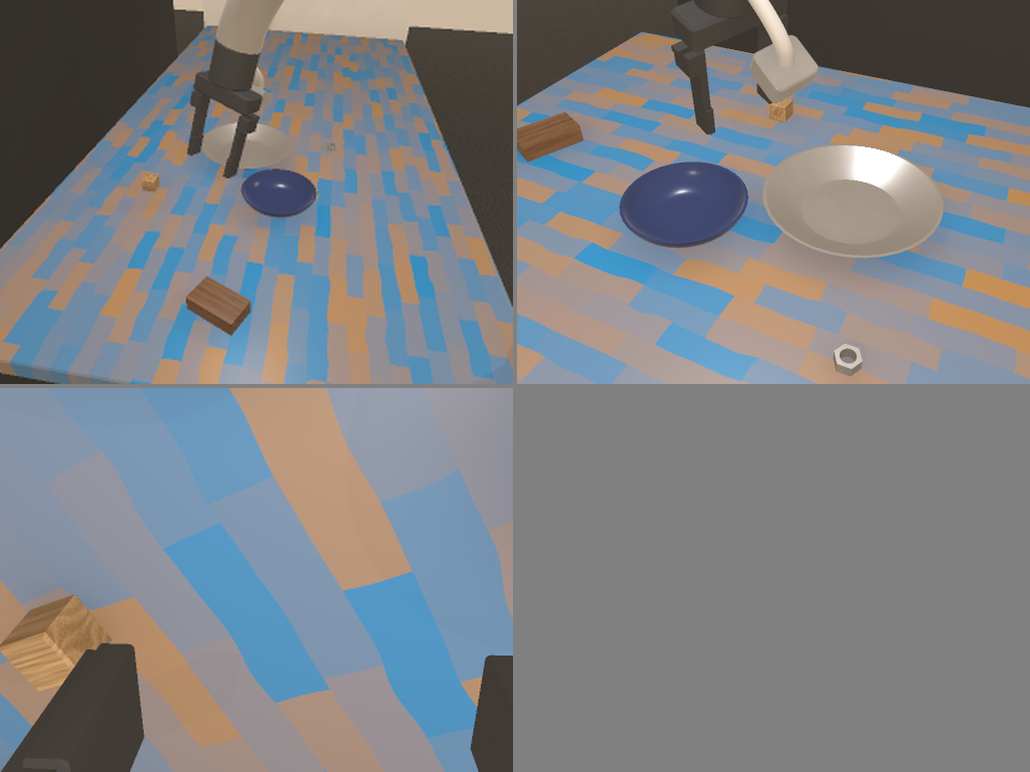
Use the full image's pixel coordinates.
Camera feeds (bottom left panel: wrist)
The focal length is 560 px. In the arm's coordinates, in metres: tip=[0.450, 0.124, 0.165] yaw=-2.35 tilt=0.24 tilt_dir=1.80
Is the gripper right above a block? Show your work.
Block: at (52, 641)
Spot straight below the gripper: (339, 533)
Gap right in the picture ≈ -0.091 m
Gap up in the picture ≈ -0.038 m
Picture right, in the arm's axes = (cos(yaw), sin(yaw)) = (cos(-2.35), sin(-2.35)) = (-0.703, -0.711)
Picture up, in the arm's axes = (-sin(yaw), cos(yaw)) = (0.711, -0.703)
Move = gap right × picture right + gap up × picture up = -0.091 × (-0.703, -0.711) + (-0.038) × (0.711, -0.703) = (0.037, 0.091) m
Target = tip + move = (0.450, 0.124) + (0.037, 0.091) = (0.487, 0.215) m
Distance to move = √(0.037² + 0.091²) = 0.098 m
Lined up (within 0.02 m)? 0.098 ≥ 0.02, so no
